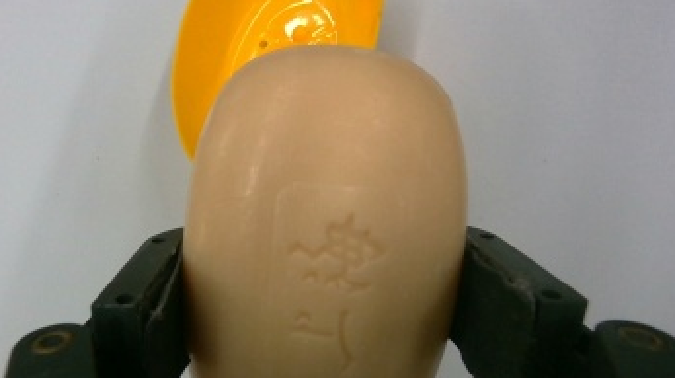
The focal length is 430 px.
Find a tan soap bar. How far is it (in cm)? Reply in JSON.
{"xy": [326, 230], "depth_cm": 7.4}
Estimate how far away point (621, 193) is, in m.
0.191
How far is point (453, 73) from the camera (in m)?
0.211
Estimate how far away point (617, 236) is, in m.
0.188
